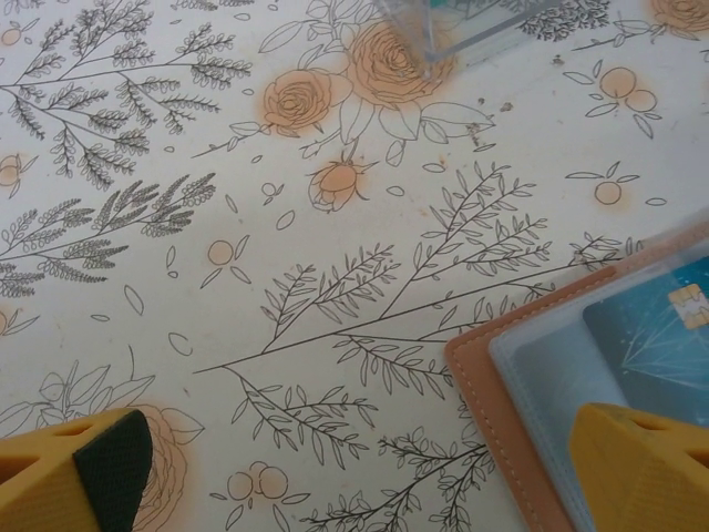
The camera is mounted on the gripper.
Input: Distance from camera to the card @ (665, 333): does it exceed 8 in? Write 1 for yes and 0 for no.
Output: 0
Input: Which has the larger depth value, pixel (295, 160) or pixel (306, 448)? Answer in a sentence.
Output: Checking pixel (295, 160) against pixel (306, 448), the farther from the camera turns out to be pixel (295, 160).
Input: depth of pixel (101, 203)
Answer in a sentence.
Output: The z-distance from the camera to pixel (101, 203) is 7 in.
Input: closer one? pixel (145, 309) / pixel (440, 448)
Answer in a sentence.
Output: Between pixel (145, 309) and pixel (440, 448), the one closer to the camera is pixel (440, 448).
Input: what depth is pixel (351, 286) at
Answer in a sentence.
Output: From where the picture was taken, pixel (351, 286) is about 6 in away.
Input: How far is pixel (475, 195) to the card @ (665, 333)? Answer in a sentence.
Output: The vector from pixel (475, 195) to the card @ (665, 333) has a length of 3 in.
